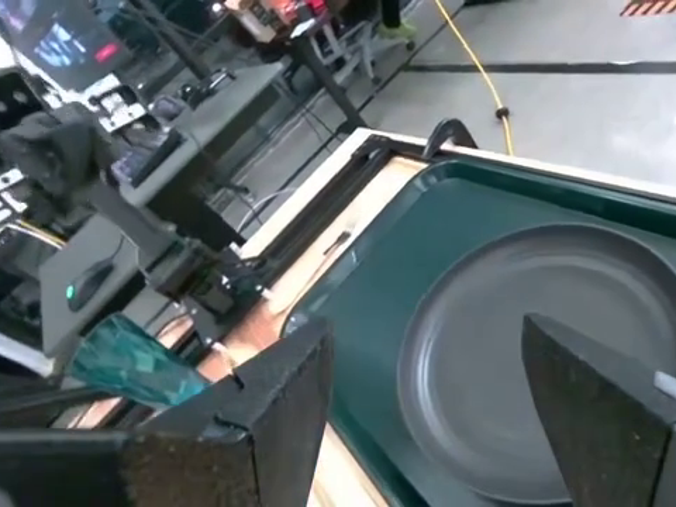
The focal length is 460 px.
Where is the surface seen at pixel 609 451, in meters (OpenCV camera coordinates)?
(0.043, 0.031, 0.067)

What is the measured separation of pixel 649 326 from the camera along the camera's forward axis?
1.097 feet

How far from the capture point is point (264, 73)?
111.6 cm

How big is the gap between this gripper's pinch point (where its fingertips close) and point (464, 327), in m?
0.356

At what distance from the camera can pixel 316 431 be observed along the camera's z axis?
0.293ft

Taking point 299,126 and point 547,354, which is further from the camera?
point 299,126

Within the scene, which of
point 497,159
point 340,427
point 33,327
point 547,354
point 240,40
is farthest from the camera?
point 33,327

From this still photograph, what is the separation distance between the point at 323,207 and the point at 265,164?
310.0 cm

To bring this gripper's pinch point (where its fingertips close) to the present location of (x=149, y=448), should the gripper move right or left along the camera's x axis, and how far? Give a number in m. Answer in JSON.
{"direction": "left", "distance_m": 0.039}

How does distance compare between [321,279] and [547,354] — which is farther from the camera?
[321,279]

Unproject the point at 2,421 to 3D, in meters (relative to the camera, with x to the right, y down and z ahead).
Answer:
(-0.423, 0.214, 0.629)

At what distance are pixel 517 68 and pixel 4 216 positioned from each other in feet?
8.146

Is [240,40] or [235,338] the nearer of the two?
[235,338]

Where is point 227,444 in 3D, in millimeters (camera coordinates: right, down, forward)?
(-12, 21, 53)

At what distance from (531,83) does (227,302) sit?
2.050 meters

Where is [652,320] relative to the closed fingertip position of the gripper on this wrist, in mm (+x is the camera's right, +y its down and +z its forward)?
(227, 34, 227)

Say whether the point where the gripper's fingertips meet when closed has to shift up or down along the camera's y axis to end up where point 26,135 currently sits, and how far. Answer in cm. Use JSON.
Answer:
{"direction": "up", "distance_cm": 11.9}

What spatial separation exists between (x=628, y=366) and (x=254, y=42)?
118.73 inches

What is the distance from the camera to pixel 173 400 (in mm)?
626

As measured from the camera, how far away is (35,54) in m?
1.172

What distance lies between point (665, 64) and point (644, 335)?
6.188ft

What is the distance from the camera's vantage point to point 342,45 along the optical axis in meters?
3.449

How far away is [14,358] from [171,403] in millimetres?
3440

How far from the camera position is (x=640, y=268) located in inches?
14.04

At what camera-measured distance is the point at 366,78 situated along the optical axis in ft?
11.505

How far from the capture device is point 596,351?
0.258ft

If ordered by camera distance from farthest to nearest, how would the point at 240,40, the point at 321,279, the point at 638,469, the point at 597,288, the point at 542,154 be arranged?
the point at 240,40, the point at 542,154, the point at 321,279, the point at 597,288, the point at 638,469
